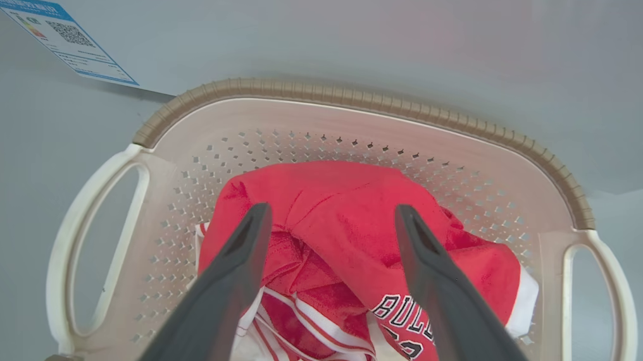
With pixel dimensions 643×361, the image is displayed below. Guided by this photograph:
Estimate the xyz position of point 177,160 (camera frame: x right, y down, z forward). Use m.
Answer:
(-0.088, -0.012, 0.194)

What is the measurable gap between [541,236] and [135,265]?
263 mm

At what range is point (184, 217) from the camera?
0.216 m

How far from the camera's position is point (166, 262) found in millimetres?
207

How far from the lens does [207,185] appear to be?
0.745 ft

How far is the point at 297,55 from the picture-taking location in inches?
8.08

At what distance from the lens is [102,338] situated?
0.158 meters

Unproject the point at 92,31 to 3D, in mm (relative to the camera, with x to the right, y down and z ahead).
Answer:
(-150, -98, 204)

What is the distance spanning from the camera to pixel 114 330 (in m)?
0.167

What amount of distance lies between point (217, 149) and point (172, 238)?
66 millimetres

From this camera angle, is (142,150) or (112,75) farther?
(112,75)

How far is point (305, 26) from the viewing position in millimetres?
180

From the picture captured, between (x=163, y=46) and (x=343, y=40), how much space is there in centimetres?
12.8

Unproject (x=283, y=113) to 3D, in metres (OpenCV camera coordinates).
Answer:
(-0.024, -0.043, 0.200)

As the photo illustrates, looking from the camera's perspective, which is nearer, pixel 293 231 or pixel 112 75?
pixel 293 231

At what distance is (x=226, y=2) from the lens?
17.5 cm

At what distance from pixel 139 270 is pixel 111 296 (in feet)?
0.071

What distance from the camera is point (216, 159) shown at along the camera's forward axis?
0.219m

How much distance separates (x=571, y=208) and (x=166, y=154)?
0.253m

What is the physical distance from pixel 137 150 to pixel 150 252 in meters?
0.065

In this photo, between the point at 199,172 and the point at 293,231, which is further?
the point at 199,172
